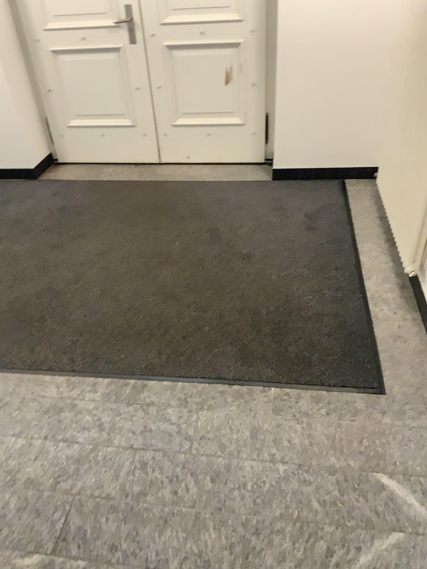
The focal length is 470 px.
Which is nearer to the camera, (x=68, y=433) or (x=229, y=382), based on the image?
(x=68, y=433)

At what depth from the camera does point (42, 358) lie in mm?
2201

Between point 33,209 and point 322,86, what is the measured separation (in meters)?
2.18

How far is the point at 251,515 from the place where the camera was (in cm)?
156

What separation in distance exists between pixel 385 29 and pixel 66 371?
2.51 meters

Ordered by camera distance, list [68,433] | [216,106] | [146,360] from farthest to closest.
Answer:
[216,106] > [146,360] > [68,433]

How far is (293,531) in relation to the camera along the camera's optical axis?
4.96ft

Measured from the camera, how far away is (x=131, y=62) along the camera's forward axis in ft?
11.3

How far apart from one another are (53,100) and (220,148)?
1.36 m

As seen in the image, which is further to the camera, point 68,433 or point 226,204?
point 226,204

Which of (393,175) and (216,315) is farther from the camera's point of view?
(393,175)

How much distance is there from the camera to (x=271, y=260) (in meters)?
2.73

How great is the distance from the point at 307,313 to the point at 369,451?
0.78m

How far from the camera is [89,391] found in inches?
79.5

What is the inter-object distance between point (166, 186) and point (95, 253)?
97 cm

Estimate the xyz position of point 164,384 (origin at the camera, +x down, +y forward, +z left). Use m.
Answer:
(0.46, 2.03, 0.21)

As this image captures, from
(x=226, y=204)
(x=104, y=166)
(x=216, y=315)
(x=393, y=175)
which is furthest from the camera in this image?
(x=104, y=166)

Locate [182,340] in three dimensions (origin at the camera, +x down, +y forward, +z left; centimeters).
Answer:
(29, 225, 14)

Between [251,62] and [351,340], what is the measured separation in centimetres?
219

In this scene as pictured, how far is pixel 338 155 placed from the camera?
341 centimetres

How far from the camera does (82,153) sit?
12.9 ft

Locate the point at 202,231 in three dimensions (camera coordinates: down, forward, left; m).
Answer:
(-0.30, 3.03, 0.07)

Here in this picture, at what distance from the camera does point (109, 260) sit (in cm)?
282
